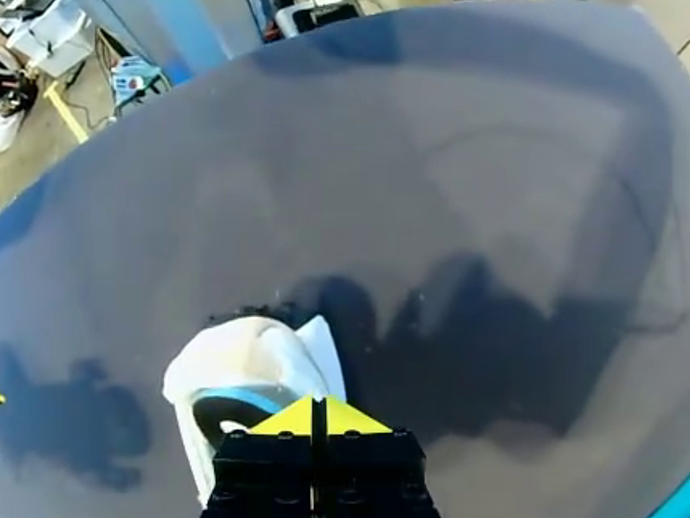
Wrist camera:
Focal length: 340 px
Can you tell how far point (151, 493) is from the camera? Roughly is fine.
About 22 centimeters.
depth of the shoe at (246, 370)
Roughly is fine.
About 12 centimeters.
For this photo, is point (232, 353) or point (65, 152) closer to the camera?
Point (232, 353).
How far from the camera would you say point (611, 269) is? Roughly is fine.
About 24 centimeters.
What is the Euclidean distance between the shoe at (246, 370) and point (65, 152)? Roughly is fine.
About 178 centimeters.
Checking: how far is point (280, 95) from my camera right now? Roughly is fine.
About 28 centimeters.
